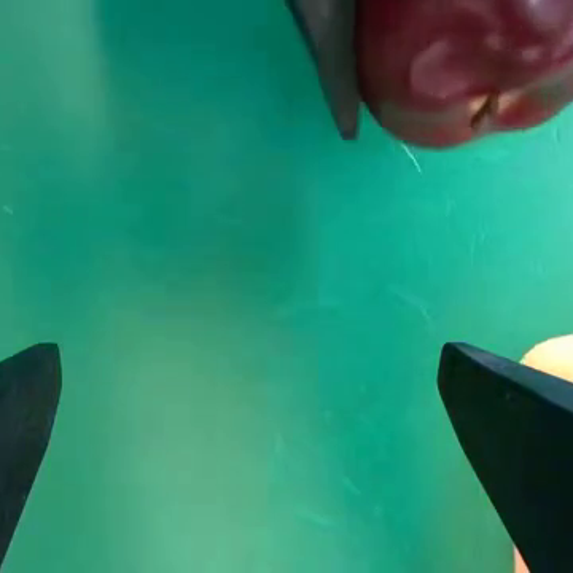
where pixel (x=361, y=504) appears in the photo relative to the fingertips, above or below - Below
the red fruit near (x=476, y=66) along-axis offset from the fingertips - 3.3 cm
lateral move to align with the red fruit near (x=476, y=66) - Right by 4.9 cm
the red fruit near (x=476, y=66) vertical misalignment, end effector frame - Up by 6.2 cm
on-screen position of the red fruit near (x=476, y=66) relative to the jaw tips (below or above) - Above
